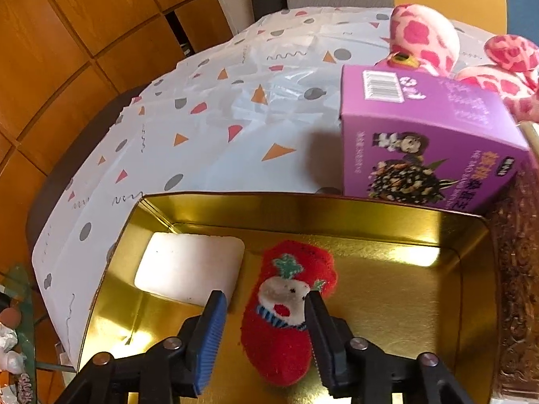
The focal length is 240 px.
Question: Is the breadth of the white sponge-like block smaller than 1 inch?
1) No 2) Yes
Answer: 1

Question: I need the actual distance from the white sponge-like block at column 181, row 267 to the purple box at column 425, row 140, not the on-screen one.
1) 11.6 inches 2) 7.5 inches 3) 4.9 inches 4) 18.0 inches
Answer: 2

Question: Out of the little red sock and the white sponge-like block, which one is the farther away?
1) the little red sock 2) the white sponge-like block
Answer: 2

